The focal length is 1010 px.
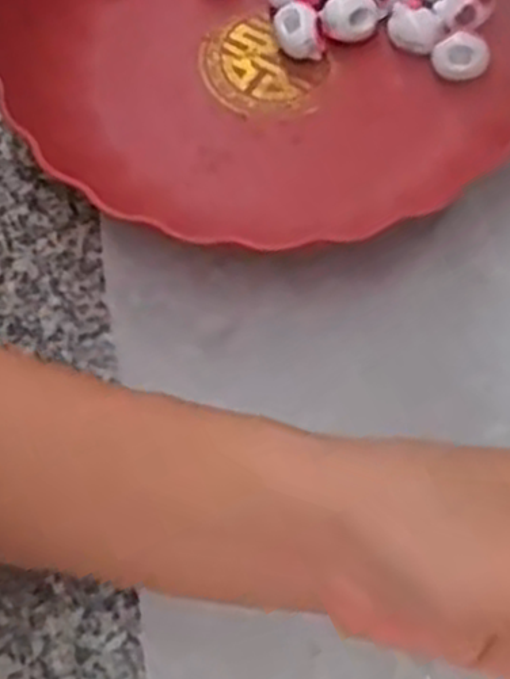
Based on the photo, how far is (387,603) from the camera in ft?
0.888

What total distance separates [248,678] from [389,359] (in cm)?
13.2

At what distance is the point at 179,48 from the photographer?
1.567 feet

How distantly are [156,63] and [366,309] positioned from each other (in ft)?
0.527

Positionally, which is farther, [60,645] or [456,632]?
[60,645]

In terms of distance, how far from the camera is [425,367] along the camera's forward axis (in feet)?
1.334

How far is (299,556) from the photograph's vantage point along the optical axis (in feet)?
0.901

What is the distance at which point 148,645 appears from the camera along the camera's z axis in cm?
37.4

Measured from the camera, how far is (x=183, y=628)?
0.375 meters

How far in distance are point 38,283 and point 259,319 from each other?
0.096 meters

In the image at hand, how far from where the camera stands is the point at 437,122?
44.5 cm

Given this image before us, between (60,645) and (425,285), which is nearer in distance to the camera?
(60,645)

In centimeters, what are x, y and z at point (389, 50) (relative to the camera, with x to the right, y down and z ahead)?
(6.4, -13.6, 46.6)

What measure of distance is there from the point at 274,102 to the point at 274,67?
20 mm

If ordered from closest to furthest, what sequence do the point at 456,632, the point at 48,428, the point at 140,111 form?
the point at 456,632 → the point at 48,428 → the point at 140,111

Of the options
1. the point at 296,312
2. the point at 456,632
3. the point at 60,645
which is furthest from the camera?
the point at 296,312

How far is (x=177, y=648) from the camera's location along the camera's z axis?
37.2cm

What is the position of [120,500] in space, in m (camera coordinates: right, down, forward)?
(-0.039, 0.046, 0.300)

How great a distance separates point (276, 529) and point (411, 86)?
0.838 feet

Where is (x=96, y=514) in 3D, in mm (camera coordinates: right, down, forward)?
(-46, 51, 304)

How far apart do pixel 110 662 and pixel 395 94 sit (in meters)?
0.267

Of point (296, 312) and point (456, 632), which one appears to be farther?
point (296, 312)

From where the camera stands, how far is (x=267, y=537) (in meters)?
0.276
